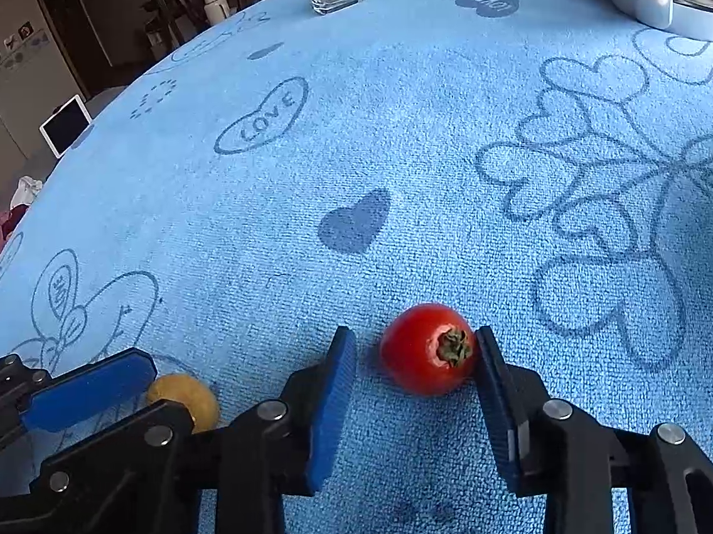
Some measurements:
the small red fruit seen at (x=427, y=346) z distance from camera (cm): 10.6
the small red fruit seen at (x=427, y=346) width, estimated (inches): 1.1
